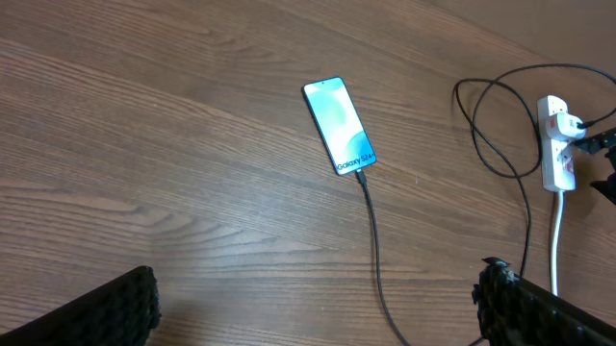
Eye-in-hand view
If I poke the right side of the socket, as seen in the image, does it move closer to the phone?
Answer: yes
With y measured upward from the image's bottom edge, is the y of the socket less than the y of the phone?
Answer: yes
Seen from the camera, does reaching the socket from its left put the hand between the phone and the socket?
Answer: yes
